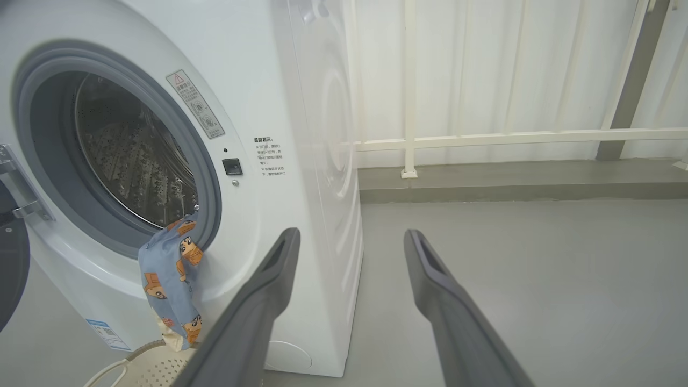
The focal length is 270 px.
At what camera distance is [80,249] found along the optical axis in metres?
0.46

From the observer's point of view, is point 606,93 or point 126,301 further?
point 606,93

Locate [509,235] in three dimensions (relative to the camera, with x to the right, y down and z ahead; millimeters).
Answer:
(553, 74, 884)

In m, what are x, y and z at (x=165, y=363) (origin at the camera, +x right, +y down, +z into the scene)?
(-0.354, 0.294, 0.502)

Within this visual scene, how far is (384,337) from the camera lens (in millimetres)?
608

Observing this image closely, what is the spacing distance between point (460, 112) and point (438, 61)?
0.726 ft

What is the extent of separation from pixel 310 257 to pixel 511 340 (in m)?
0.50

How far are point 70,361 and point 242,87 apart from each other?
33.62 inches

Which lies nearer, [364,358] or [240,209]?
[240,209]

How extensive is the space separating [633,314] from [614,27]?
39.24 inches

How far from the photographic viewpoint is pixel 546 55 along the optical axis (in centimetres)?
95.8

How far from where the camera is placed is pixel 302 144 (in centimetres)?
30.6

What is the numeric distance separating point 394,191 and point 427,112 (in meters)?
0.36

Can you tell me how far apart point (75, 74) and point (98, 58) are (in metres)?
0.12

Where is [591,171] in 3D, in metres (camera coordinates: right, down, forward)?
(1.023, -0.176, 1.065)

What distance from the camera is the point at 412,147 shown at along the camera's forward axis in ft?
3.85

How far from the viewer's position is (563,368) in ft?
1.64

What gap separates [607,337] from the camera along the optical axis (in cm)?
53.6

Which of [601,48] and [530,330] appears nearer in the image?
[530,330]

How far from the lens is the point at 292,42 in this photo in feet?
0.90

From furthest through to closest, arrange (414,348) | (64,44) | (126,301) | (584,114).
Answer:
1. (584,114)
2. (414,348)
3. (126,301)
4. (64,44)

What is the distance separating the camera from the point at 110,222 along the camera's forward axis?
18.15 inches

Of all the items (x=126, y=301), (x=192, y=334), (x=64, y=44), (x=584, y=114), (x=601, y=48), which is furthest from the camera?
(x=584, y=114)
